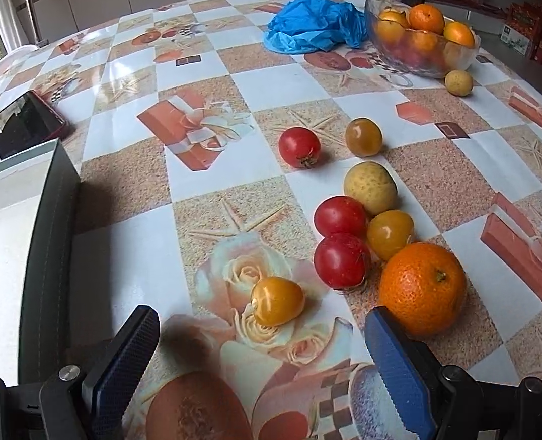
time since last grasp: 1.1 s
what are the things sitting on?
a table with a checkered, patterned tablecloth
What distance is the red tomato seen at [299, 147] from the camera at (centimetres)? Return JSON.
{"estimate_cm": 16}
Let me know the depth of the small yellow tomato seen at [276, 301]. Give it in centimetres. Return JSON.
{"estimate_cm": 11}
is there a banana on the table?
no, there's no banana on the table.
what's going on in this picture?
a gripper is reaching over a patterned tablecloth with small red, yellow and orange fruits scattered on it, with a clear bowl of fruit and a crumpled blue bag in the background.
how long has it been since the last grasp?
it's been 1.1 s since the last grasp.
